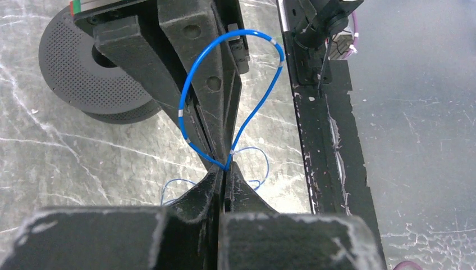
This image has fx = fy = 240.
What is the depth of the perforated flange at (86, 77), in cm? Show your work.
Actual span: about 17.2 cm
Edges: (44, 31), (120, 113)
Span in the image = sqrt((120 - 44)^2 + (113 - 31)^2) = 112 px
Depth = focal length * actual span / span in the image = 240 * 17.2 / 112 = 36.9 cm
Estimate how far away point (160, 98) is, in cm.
13.3
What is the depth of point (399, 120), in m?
0.486
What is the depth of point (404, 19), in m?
0.538
